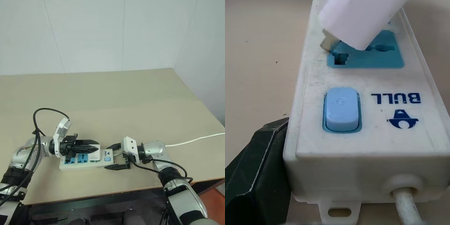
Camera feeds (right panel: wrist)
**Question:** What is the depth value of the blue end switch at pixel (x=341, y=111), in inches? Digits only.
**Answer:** 3.1

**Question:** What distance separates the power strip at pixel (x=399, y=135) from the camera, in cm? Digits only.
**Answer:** 7.6

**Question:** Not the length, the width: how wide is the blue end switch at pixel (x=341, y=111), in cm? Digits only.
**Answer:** 1.2

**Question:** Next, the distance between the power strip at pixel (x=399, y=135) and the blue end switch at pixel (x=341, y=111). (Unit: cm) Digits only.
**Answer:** 2.0

